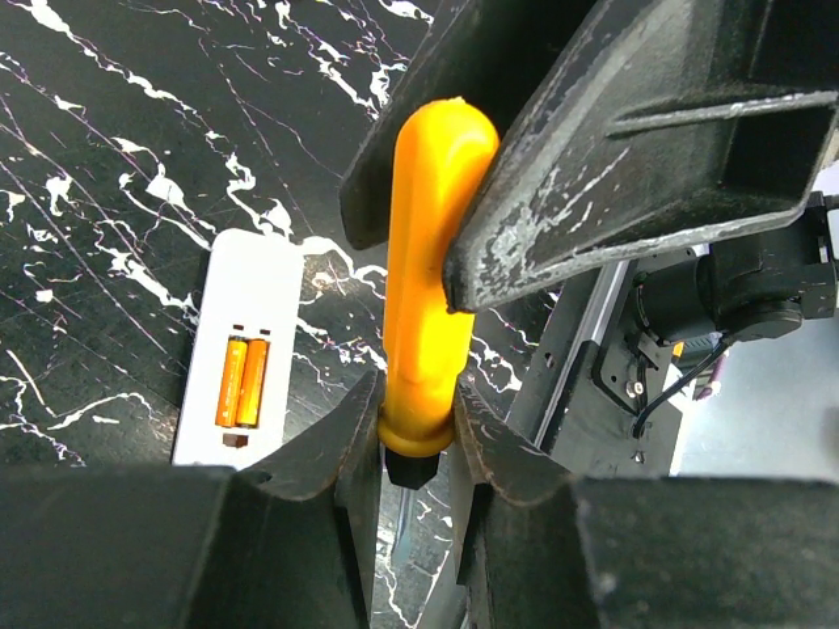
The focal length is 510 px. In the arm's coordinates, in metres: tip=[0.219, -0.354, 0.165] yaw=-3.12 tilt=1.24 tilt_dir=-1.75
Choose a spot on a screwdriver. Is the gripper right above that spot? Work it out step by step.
Screwdriver: at (447, 143)
Spot straight below the gripper: (277, 432)
Error right in the image ≈ -0.037 m (measured parallel to the ground, though from here the point appears right of the landing spot)
Error up in the image ≈ 0.019 m
Image right, in the arm's axes = (cos(yaw), sin(yaw)) = (cos(-3.12), sin(-3.12)) = (-1.000, -0.022)
Image up, in the arm's axes = (-sin(yaw), cos(yaw)) = (0.022, -1.000)
Move = error right × image right + error up × image up = -0.037 × (-1.000, -0.022) + 0.019 × (0.022, -1.000) = (0.037, -0.018) m
New position = tip + move = (0.219, -0.354) + (0.037, -0.018) = (0.256, -0.372) m
Length of the move = √(0.037² + (-0.018)²) = 0.041 m
Lined up (within 0.02 m)? 0.041 ≥ 0.02, so no
